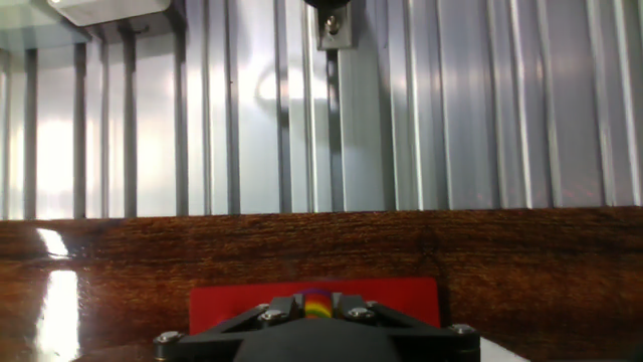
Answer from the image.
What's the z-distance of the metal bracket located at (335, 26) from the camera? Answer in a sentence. The depth is 34 cm.
